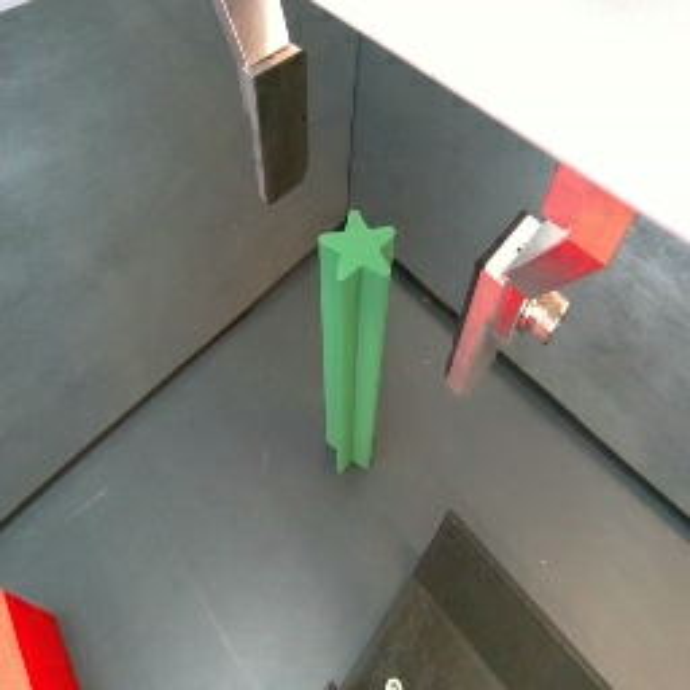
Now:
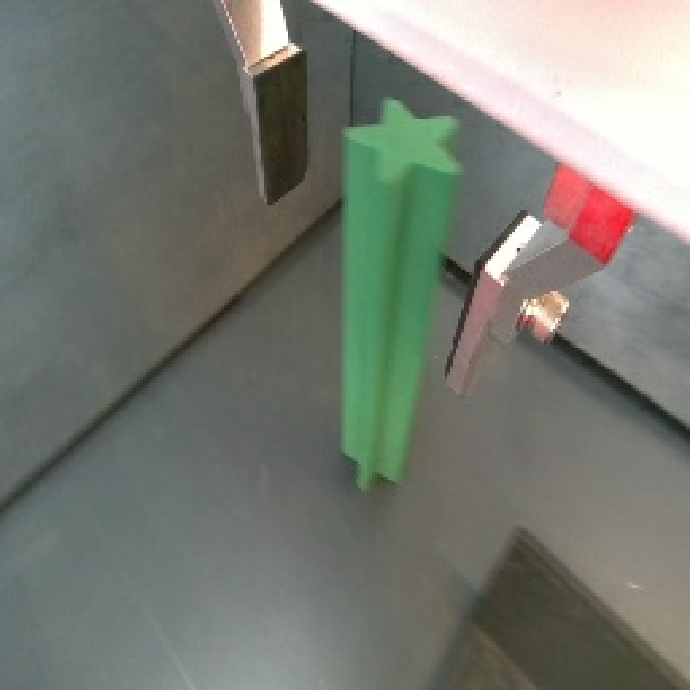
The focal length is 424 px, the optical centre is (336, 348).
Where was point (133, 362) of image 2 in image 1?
[164, 360]
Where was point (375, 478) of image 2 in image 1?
[350, 465]
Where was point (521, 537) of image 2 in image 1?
[450, 518]
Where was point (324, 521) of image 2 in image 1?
[308, 495]
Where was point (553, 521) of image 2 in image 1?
[487, 509]
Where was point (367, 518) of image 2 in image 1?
[341, 496]
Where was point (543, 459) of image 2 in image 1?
[485, 460]
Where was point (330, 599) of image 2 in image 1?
[308, 553]
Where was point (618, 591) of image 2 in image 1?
[530, 566]
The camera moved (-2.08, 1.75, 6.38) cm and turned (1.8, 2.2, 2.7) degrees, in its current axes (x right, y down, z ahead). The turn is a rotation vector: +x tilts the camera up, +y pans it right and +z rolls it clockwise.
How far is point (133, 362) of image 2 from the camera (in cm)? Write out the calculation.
In image 1: (164, 360)
Lens distortion: small
Corrected for the turn = (164, 360) rotated by (-1.8, -2.2, -2.7) degrees = (146, 382)
Shift in y = 382 − 362 = 20 px
Pixels from centre = 382 − 348 = 34 px
Depth = (focal length × move down − pixels from centre × move ahead) / shift = (424 × 1.75 − 34 × 6.38) / 20 = (742 − 216.92) / 20 = 525.08 / 20 = 26.3 cm
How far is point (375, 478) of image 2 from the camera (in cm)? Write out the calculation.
In image 1: (350, 465)
Lens distortion: small, but non-square pixels can throw off triangulation
Estimated depth ≈ 23.7 cm
